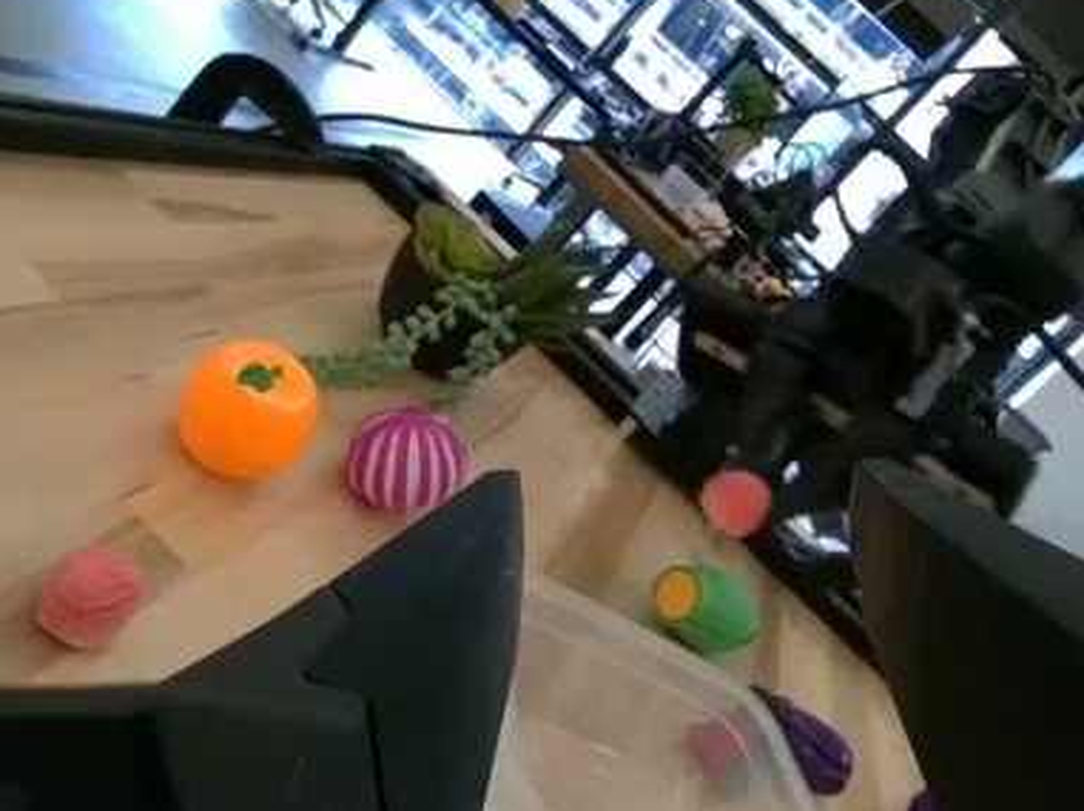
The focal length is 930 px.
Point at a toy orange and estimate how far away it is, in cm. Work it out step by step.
Location: (251, 388)
Edges: (226, 477), (270, 345)
Apparent span = sqrt((270 - 226)**2 + (477 - 345)**2) = 139 px
Actual span ~ 5.4 cm
Distance from the camera = focal length * actual span / apparent span = 930 * 5.4 / 139 = 36.1 cm
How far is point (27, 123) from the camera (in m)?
0.437
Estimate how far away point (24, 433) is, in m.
0.313
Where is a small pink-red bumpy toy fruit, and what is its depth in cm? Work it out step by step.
Location: (92, 593)
Edges: (56, 570), (124, 621)
Apparent span = sqrt((124 - 56)**2 + (621 - 570)**2) = 85 px
Actual span ~ 2.4 cm
Distance from the camera = focal length * actual span / apparent span = 930 * 2.4 / 85 = 26.3 cm
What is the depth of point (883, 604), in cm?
9.5
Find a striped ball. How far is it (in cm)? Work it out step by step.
Location: (408, 453)
Edges: (348, 459), (465, 459)
Apparent span = 465 - 348 = 117 px
Actual span ~ 5.2 cm
Distance from the camera = focal length * actual span / apparent span = 930 * 5.2 / 117 = 41.3 cm
